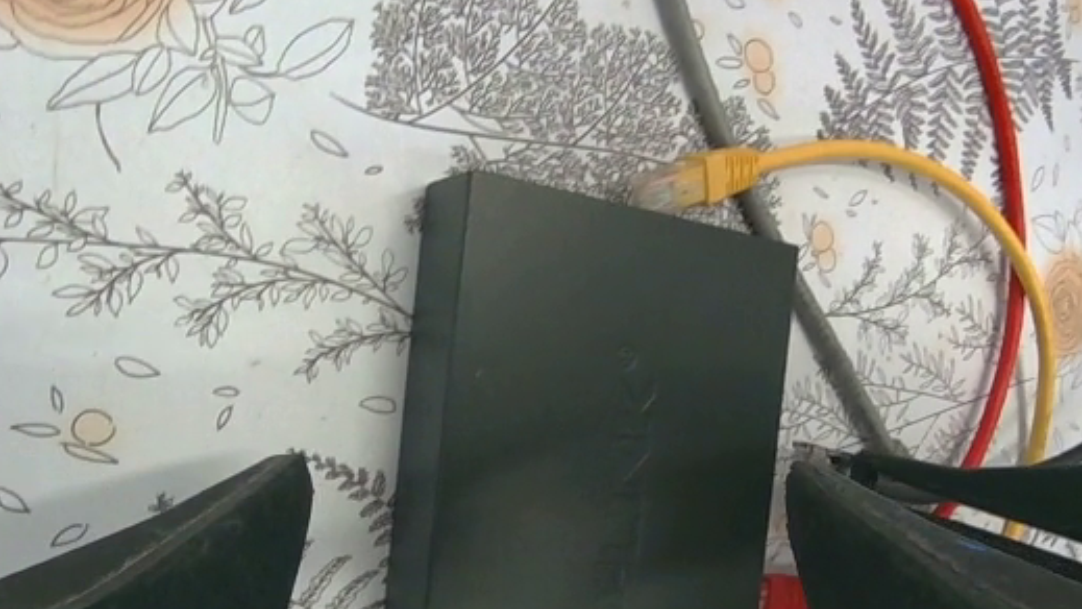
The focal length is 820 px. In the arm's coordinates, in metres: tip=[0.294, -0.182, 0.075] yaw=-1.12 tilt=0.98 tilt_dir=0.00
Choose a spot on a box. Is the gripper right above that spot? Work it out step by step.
Box: pixel (591, 501)
Spot straight below the gripper: (467, 460)
Error right in the picture ≈ 0.032 m
Error up in the picture ≈ -0.012 m
Picture right, in the arm's axes = (cos(yaw), sin(yaw)) = (cos(-1.12), sin(-1.12)) = (0.436, -0.900)
Picture up, in the arm's axes = (-sin(yaw), cos(yaw)) = (0.900, 0.436)
Move = error right × picture right + error up × picture up = 0.032 × (0.436, -0.900) + (-0.012) × (0.900, 0.436) = (0.003, -0.034) m
Target = tip + move = (0.294, -0.182) + (0.003, -0.034) = (0.297, -0.216) m
Distance to move = √(0.003² + (-0.034)²) = 0.034 m
Lined up (within 0.02 m)? 0.034 ≥ 0.02, so no
